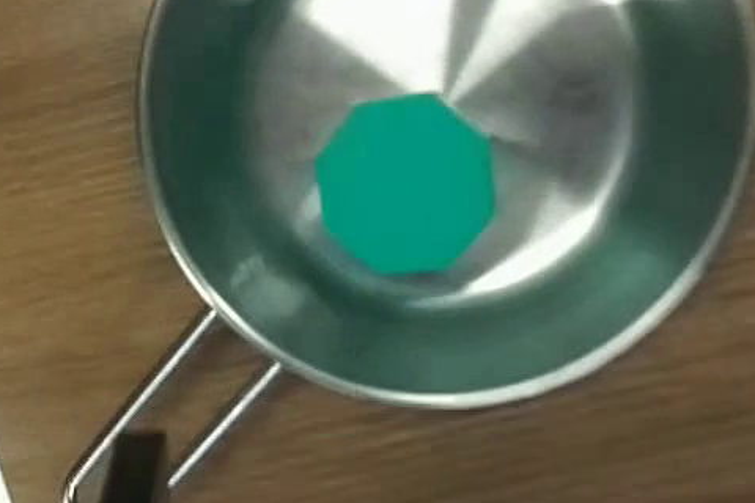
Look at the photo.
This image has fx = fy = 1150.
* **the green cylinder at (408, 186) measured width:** 1.7 in.
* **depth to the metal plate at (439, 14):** 11.1 in.
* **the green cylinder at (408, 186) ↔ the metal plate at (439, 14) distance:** 1.7 in.
